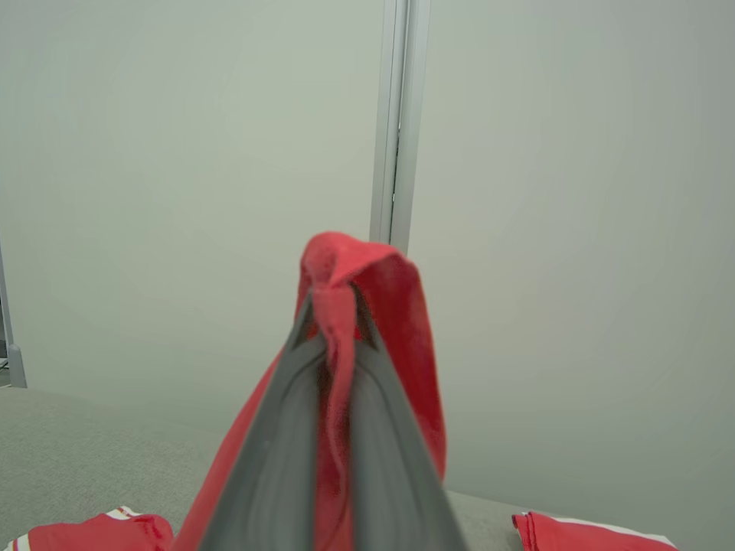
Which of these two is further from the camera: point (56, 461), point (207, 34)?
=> point (207, 34)
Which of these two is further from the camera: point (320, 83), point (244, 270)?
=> point (244, 270)
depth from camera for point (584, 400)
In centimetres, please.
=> 63.3 cm
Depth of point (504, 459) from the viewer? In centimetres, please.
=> 68.5 cm
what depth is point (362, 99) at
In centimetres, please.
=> 60.9 cm
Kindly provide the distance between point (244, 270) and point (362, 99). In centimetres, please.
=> 38.2 cm
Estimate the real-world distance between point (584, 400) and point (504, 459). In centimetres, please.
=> 17.4 cm
